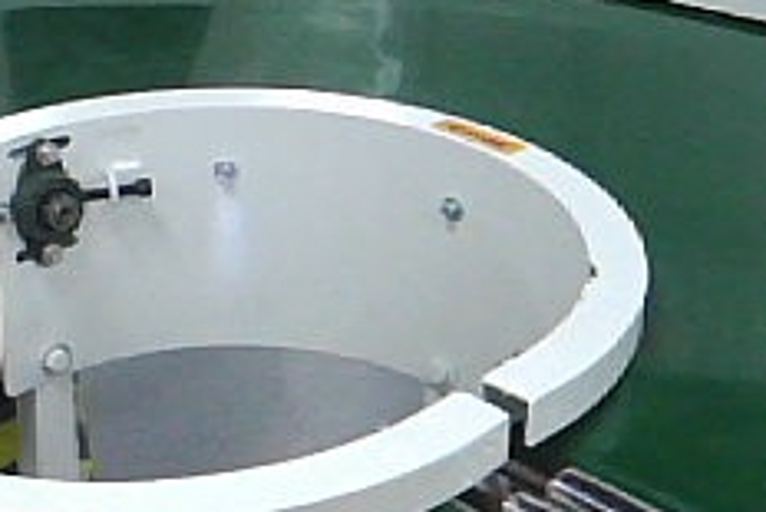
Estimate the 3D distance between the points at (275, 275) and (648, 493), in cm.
54.5
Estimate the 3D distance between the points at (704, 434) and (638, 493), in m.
0.08
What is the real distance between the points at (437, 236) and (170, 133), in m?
0.24
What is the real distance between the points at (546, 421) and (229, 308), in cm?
53.2
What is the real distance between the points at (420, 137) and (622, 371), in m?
0.37
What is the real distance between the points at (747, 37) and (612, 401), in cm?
78.5
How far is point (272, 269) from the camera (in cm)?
140.2
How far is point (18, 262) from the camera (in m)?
1.33
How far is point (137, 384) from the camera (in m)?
2.51
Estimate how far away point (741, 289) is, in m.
1.14
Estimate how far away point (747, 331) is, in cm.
108.4
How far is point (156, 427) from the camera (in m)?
2.45
